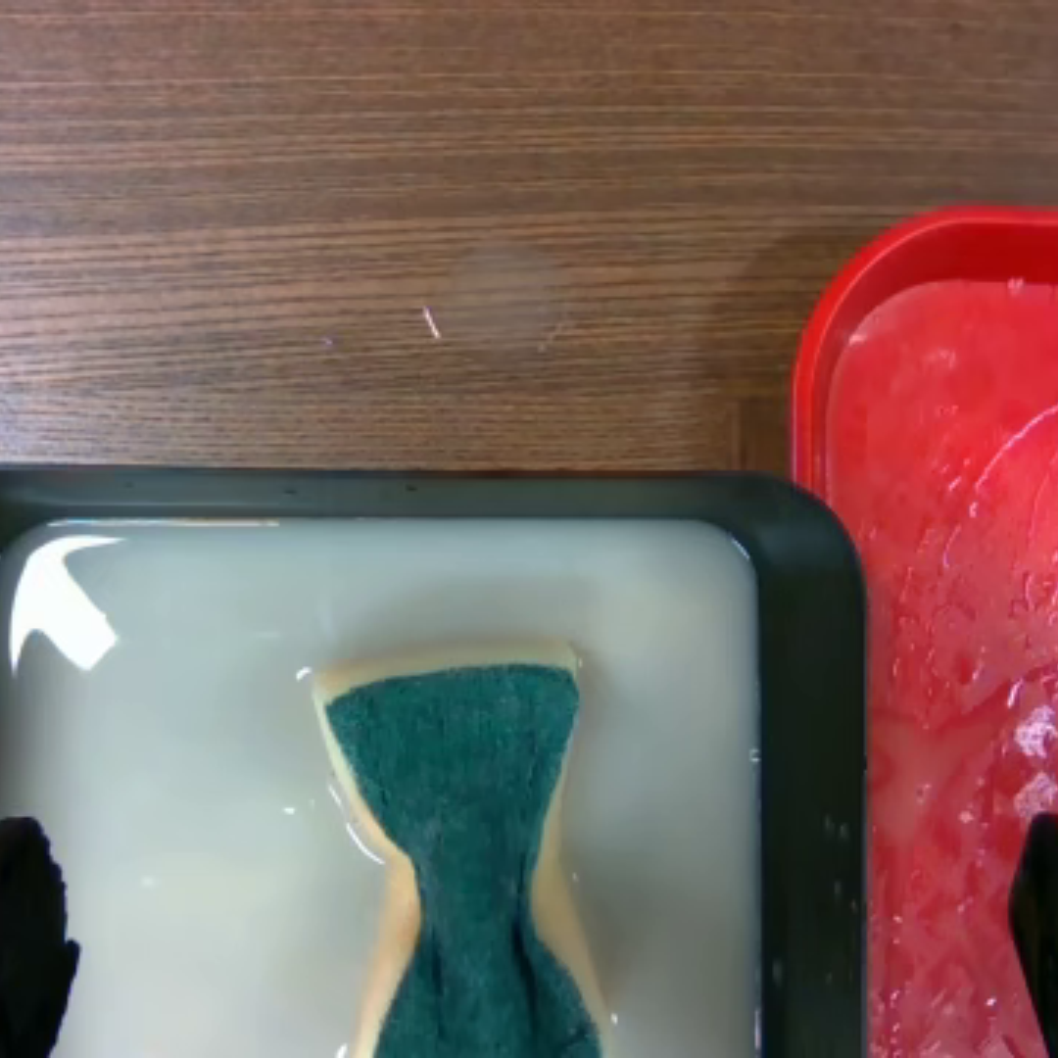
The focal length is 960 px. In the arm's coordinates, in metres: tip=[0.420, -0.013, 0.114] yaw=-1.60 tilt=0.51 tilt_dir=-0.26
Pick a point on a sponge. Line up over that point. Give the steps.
Sponge: at (451, 721)
Spot straight below the gripper: (474, 725)
Error right in the image ≈ -0.005 m
Error up in the image ≈ 0.001 m
Image right, in the arm's axes = (cos(yaw), sin(yaw)) = (cos(-1.60), sin(-1.60)) = (-0.029, -1.000)
Image up, in the arm's axes = (-sin(yaw), cos(yaw)) = (1.000, -0.029)
Move = error right × image right + error up × image up = -0.005 × (-0.029, -1.000) + 0.001 × (1.000, -0.029) = (0.001, 0.005) m
New position = tip + move = (0.420, -0.013) + (0.001, 0.005) = (0.421, -0.008) m
Distance to move = √(0.001² + 0.005²) = 0.005 m
Lined up to begin with (within 0.02 m)? 0.005 < 0.02, so yes
